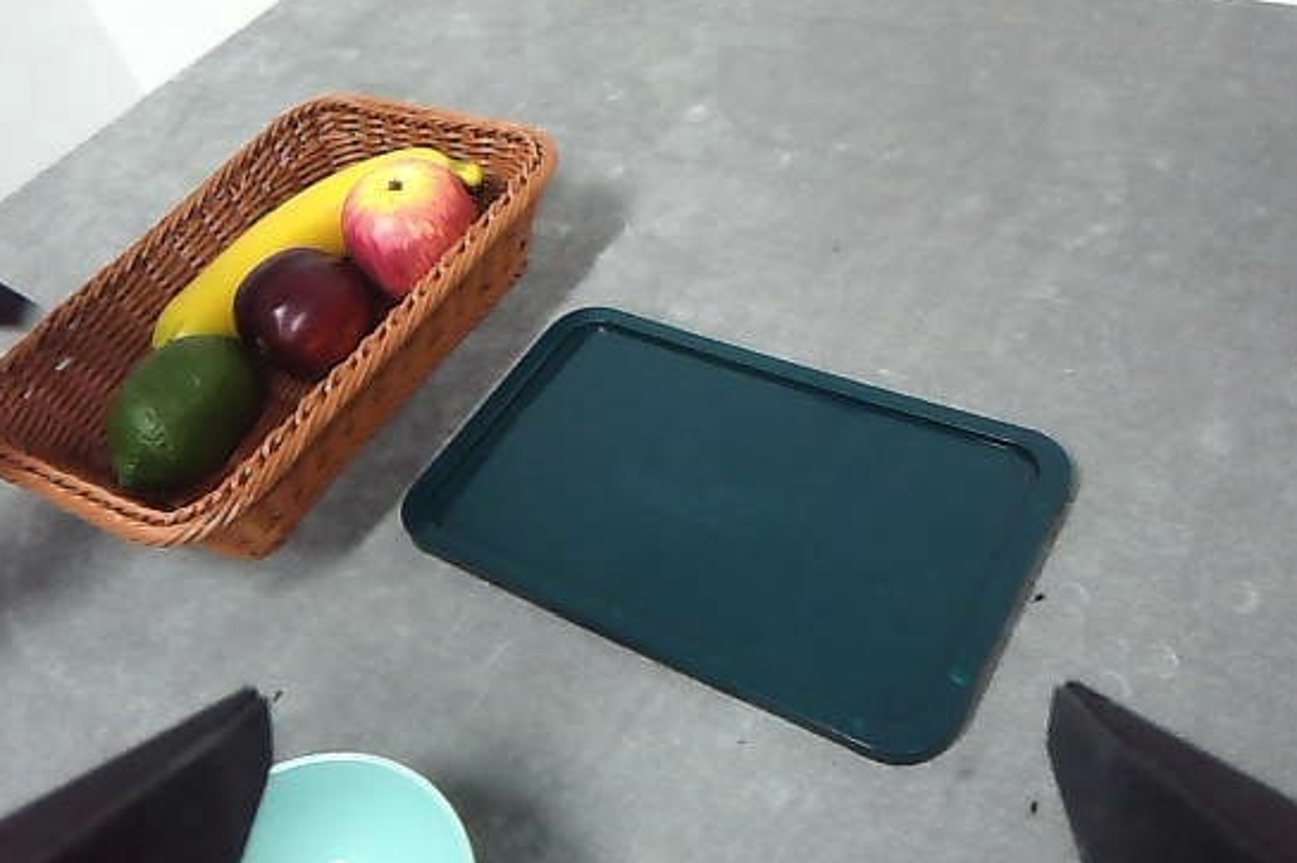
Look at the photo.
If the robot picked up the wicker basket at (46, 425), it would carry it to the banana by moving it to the right in the frame.
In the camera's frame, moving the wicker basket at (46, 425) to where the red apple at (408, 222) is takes 185 mm right, 101 mm up and 11 mm back.
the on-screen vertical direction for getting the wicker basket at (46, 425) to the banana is up
